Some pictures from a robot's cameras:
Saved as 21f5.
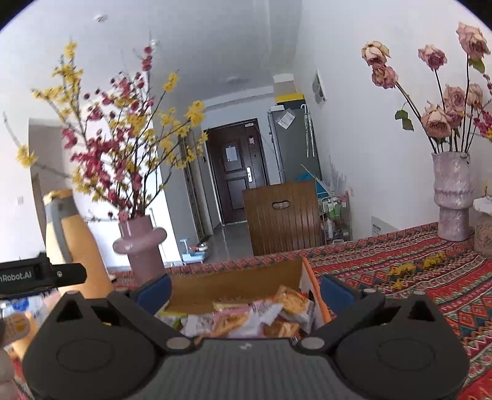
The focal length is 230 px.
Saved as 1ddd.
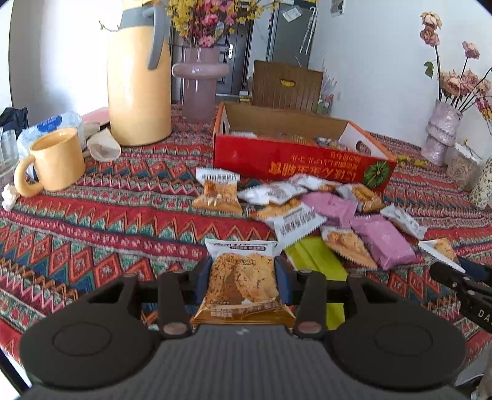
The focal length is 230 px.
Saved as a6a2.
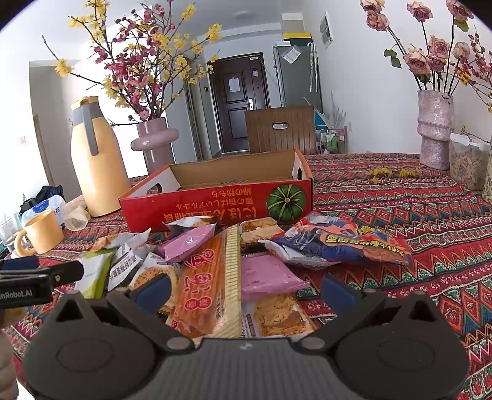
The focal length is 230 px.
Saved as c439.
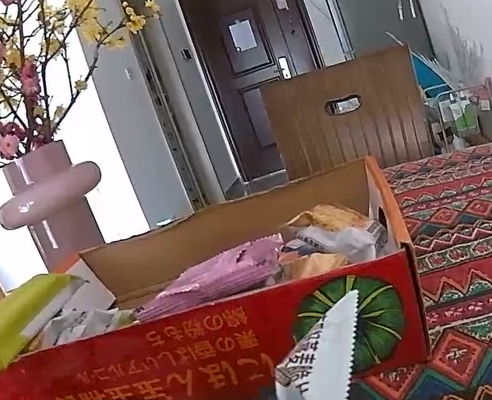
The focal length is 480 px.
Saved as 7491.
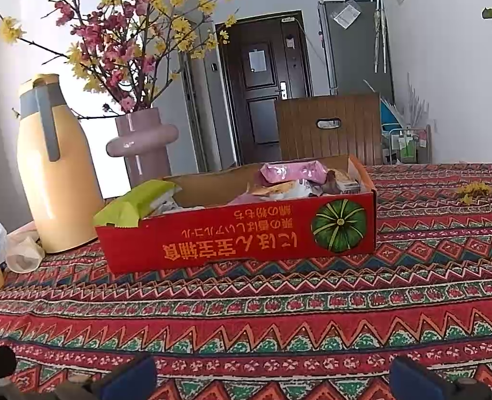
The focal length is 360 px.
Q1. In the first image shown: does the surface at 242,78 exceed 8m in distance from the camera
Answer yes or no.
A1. no

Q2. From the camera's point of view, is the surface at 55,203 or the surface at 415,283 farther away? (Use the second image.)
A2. surface at 55,203

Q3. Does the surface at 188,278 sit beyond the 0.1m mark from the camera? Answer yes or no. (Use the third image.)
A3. yes

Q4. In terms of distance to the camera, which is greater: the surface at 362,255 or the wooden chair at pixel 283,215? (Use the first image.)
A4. wooden chair at pixel 283,215

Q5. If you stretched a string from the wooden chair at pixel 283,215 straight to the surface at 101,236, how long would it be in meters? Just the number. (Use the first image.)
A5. 3.04

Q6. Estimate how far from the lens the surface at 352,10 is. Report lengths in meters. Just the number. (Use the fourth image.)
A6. 2.85

